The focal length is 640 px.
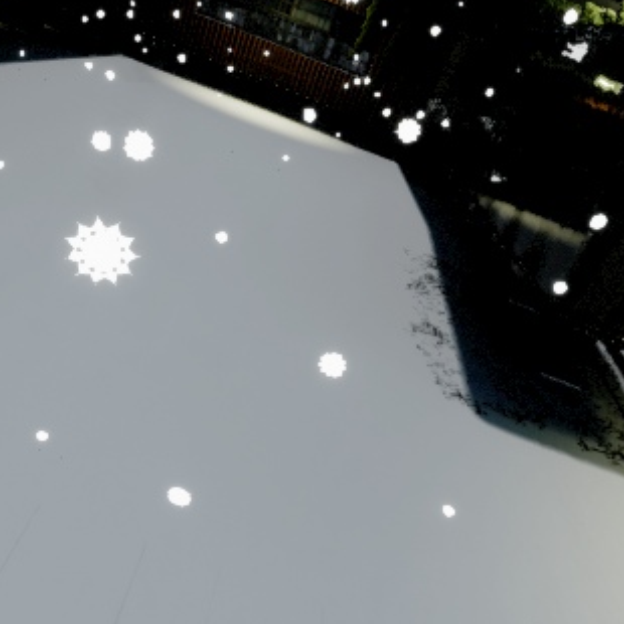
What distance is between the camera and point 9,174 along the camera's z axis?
8984 mm

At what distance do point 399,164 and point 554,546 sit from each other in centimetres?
1712

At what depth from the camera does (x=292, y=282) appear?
939 centimetres

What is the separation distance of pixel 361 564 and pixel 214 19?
19.3 metres

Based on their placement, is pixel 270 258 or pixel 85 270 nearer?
pixel 85 270

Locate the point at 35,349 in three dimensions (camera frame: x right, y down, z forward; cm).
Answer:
(-263, 35, 587)

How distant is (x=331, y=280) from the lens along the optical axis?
997 cm

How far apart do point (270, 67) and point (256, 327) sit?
50.4ft

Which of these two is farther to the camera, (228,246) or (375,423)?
(228,246)

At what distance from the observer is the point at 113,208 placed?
366 inches

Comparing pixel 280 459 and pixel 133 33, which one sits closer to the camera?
pixel 280 459

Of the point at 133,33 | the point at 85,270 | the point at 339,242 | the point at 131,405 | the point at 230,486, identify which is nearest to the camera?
the point at 85,270

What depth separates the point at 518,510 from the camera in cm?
663

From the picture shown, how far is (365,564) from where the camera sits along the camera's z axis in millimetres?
5104

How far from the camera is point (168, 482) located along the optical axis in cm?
504

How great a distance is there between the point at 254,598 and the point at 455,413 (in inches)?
165

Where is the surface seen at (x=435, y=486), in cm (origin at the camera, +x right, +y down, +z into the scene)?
(122, 176, 644)

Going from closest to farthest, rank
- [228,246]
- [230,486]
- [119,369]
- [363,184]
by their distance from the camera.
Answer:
1. [230,486]
2. [119,369]
3. [228,246]
4. [363,184]

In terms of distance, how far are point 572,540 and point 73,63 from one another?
1543 centimetres

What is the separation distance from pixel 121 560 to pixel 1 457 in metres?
1.27

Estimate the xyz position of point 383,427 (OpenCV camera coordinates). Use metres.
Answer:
(0.75, 1.27, 7.00)

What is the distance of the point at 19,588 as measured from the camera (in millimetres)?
3707

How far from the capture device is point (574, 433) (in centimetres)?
862
